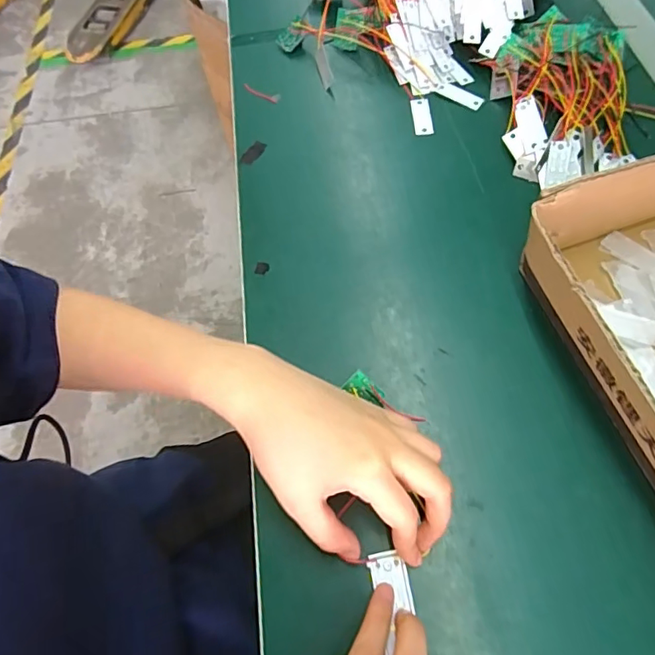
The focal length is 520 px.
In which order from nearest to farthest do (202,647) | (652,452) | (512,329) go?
1. (652,452)
2. (512,329)
3. (202,647)

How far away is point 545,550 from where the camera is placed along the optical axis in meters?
0.30

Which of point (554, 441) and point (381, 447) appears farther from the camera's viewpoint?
point (554, 441)

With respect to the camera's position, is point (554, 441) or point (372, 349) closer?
point (554, 441)

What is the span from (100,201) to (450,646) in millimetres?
1462

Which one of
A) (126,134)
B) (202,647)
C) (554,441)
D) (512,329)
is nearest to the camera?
(554,441)

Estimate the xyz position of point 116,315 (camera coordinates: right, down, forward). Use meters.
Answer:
(-0.133, -0.009, 0.338)

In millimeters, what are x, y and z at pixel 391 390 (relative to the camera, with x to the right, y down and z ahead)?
(44, 42, 352)

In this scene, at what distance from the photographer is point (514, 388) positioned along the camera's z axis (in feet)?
1.11

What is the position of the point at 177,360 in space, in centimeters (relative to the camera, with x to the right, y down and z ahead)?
(-8.4, 1.8, 30.3)

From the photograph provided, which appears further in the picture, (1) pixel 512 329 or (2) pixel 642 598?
(1) pixel 512 329

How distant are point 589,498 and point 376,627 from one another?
0.471ft

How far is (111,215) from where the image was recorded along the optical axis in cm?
146.1

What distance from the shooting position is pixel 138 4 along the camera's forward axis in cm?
187.9

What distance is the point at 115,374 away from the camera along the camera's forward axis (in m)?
0.33

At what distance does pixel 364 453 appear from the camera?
0.883 ft

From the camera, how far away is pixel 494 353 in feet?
1.15

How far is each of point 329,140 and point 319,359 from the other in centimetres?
21.3

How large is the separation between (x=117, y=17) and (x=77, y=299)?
1.95m

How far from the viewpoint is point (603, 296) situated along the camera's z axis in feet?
1.14

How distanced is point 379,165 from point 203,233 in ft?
3.36

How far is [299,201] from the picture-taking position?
0.43 metres

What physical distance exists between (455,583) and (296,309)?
204 millimetres
